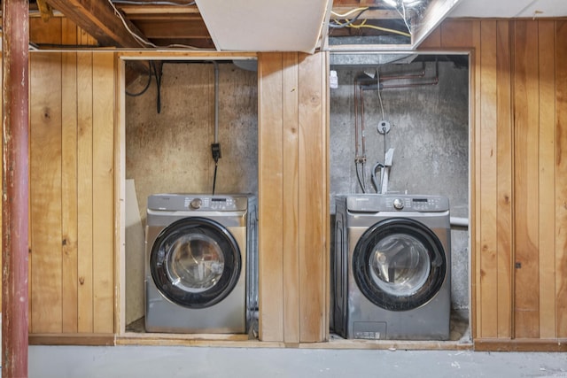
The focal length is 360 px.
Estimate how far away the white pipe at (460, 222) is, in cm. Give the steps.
Opposite edges: (449, 221), (469, 222)
Real size ≈ 15.1 cm
Apparent size = √((469 - 449)² + (222 - 221)²) = 20 px
Distance = focal length · real size / apparent size = 360 · 15.1 / 20 = 271.8 cm
